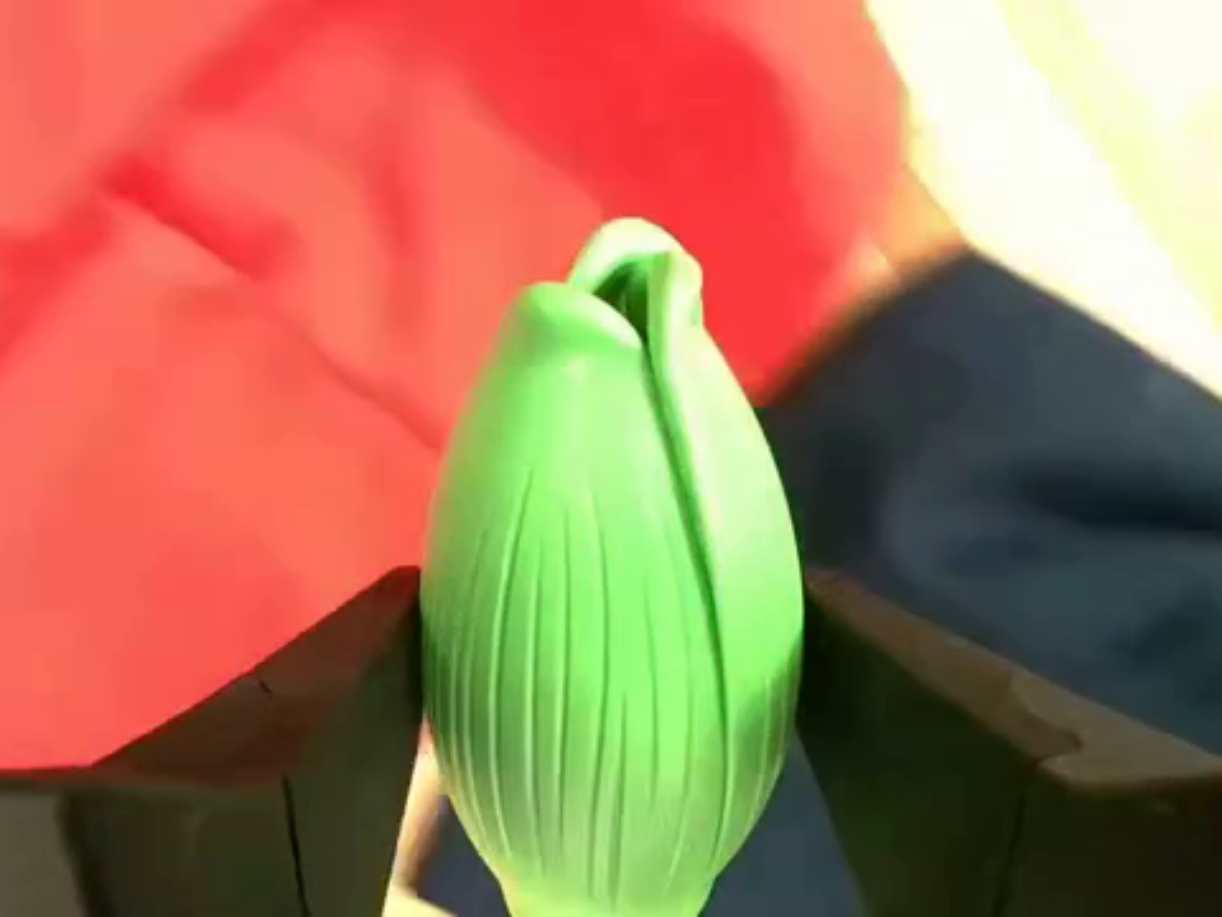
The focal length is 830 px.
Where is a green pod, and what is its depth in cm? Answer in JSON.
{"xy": [612, 576], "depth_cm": 7.8}
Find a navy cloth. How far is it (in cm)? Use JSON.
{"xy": [1037, 487], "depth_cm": 15.6}
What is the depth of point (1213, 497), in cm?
15.4
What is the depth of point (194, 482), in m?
0.204
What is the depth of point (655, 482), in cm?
7.8
